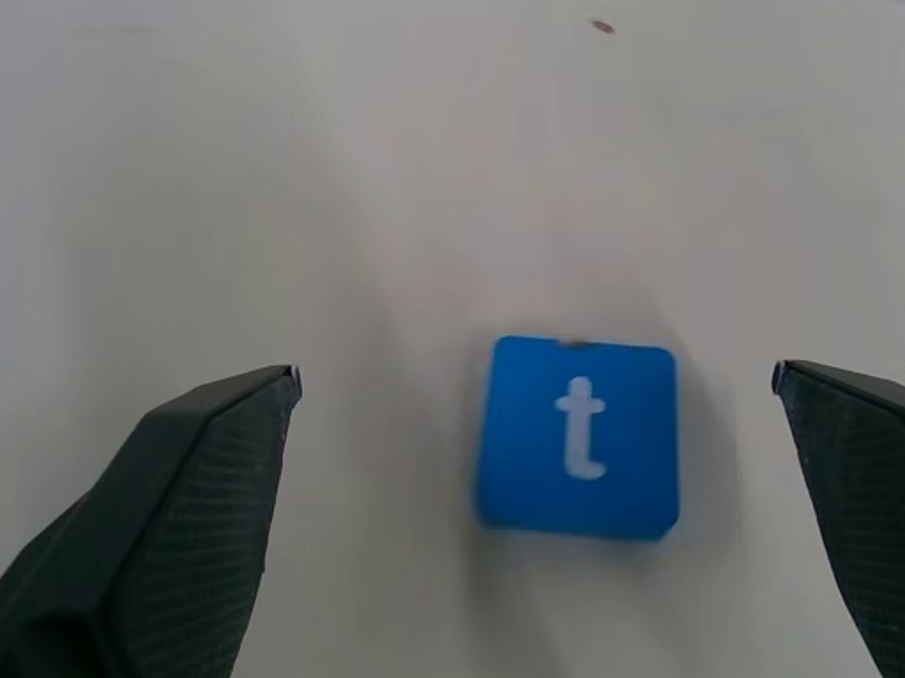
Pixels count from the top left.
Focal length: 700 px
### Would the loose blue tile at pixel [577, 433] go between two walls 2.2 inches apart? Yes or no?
Yes

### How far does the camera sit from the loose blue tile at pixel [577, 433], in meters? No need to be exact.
The loose blue tile at pixel [577, 433] sits about 0.11 meters away.

